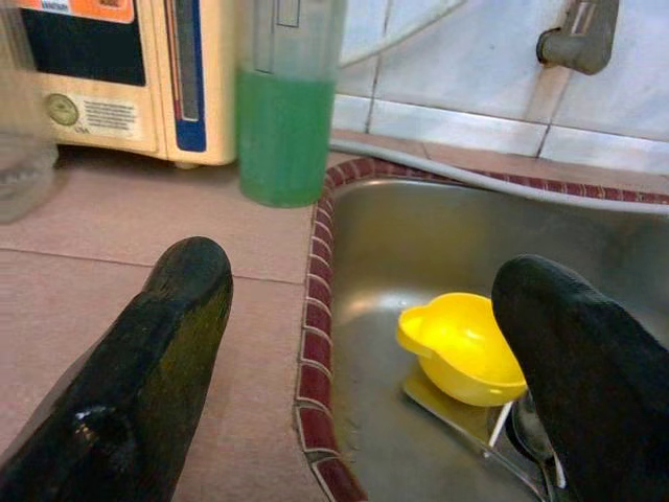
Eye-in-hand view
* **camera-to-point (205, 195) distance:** 28.2cm
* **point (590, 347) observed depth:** 6.9cm
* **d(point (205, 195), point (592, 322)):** 25.5cm
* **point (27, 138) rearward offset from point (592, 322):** 16.3cm
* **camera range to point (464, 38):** 40.0cm
